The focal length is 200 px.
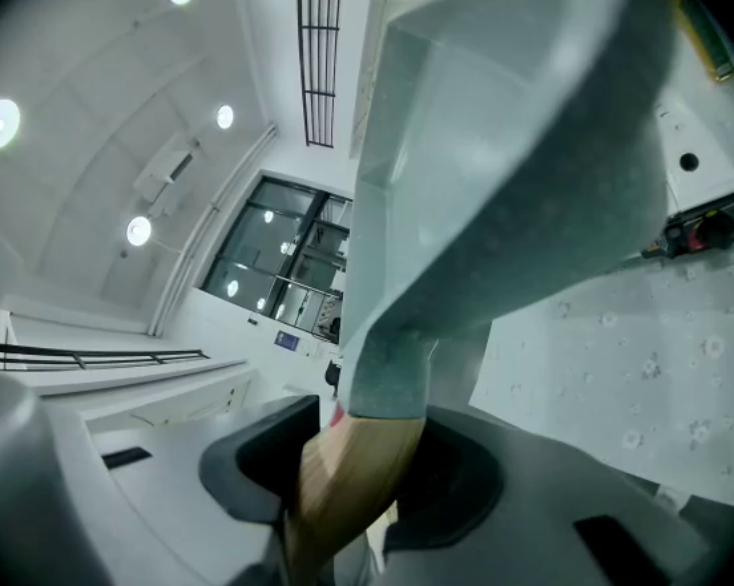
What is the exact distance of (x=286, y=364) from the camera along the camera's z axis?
3478 millimetres

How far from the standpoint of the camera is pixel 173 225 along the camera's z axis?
3001 mm

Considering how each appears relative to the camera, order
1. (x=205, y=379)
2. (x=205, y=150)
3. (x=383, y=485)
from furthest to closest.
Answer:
(x=205, y=150), (x=205, y=379), (x=383, y=485)

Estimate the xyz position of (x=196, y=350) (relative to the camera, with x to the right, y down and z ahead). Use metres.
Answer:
(-3.342, 1.108, 3.081)

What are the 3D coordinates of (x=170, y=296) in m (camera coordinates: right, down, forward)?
(-3.972, 0.048, 3.038)

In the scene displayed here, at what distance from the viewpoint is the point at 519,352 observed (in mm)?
324

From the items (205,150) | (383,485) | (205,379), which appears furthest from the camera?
(205,150)

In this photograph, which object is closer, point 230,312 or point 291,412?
point 291,412

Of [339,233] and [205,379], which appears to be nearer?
[205,379]

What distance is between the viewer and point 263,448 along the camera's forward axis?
0.053 meters

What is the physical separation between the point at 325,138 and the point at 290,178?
1.292 m

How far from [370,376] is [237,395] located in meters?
4.298

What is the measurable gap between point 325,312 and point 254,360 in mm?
1668

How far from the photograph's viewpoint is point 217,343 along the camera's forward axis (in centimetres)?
328.3

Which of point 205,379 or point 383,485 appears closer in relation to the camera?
point 383,485

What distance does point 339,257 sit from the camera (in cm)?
430.6

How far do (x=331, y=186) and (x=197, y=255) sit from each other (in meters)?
3.304

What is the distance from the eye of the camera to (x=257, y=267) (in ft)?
12.863

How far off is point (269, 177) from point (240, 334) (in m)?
3.775

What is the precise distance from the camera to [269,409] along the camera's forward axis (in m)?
0.069

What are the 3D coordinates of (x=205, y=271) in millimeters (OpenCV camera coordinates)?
(-3482, -489, 3587)

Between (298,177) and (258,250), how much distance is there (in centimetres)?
190.0

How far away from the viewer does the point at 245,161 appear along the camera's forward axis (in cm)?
373.1
